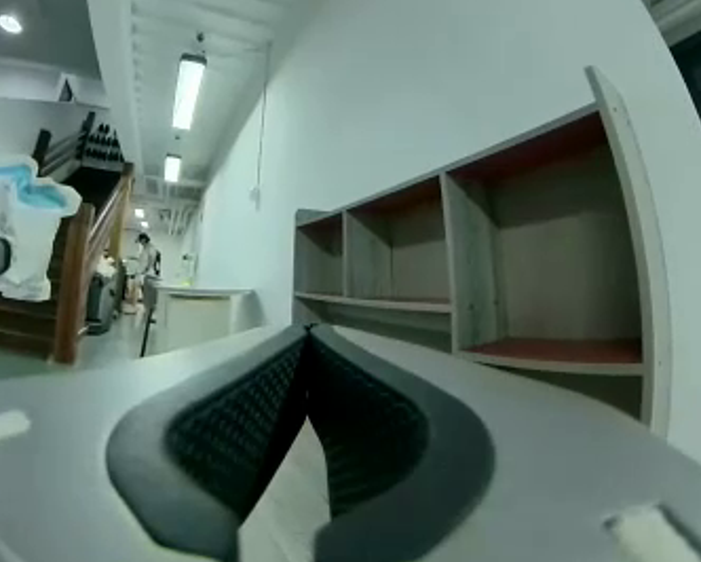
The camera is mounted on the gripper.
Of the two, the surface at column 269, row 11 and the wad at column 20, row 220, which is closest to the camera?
The wad at column 20, row 220
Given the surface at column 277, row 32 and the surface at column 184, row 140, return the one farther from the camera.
The surface at column 184, row 140
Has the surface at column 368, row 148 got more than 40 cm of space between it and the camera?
Yep
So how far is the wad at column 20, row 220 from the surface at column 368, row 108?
Approximately 91.9 cm
